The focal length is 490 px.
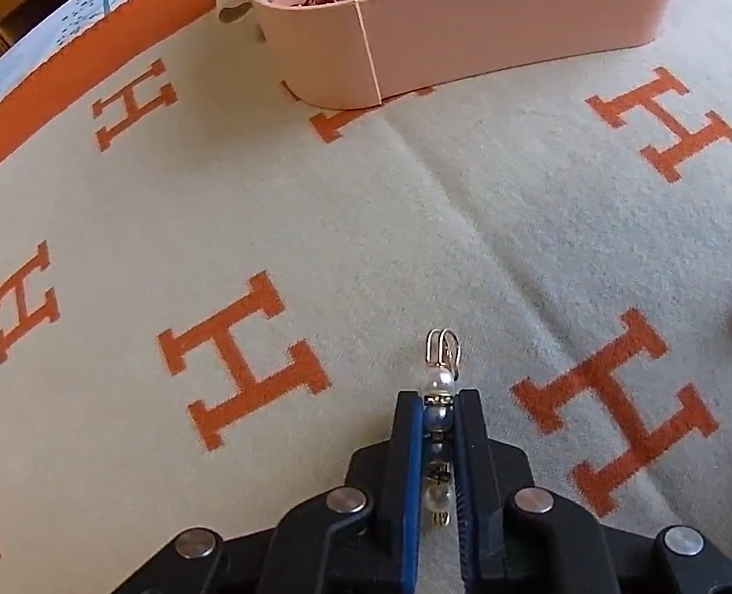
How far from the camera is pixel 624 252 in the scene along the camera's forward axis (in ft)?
0.437

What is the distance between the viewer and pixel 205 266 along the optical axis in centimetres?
16.2

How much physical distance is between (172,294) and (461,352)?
0.100 m

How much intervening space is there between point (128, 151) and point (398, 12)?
5.23 inches

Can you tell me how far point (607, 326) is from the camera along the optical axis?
12.7 centimetres

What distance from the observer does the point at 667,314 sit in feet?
0.407

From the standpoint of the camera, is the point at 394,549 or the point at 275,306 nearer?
the point at 394,549

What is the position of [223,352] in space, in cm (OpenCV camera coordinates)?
(-4.6, 1.8, 15.0)

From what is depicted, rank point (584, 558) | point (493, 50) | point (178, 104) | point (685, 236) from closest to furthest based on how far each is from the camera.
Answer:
point (584, 558)
point (685, 236)
point (493, 50)
point (178, 104)

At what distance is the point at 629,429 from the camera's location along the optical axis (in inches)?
4.59

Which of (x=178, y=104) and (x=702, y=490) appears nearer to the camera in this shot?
(x=702, y=490)

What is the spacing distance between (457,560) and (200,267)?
124 millimetres

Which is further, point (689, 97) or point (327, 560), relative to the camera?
point (689, 97)

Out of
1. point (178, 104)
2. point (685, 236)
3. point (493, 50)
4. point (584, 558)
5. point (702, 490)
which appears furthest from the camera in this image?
point (178, 104)

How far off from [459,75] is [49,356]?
195 mm

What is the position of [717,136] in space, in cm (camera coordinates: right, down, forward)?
(13.0, -6.1, 13.9)

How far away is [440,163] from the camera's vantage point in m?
0.157

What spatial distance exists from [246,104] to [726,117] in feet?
0.640

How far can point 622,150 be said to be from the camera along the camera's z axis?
0.145 m

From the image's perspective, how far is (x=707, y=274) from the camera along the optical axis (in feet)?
0.409

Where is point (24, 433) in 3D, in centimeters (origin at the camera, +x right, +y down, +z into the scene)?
(-14.2, 5.6, 15.7)

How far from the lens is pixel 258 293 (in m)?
0.154
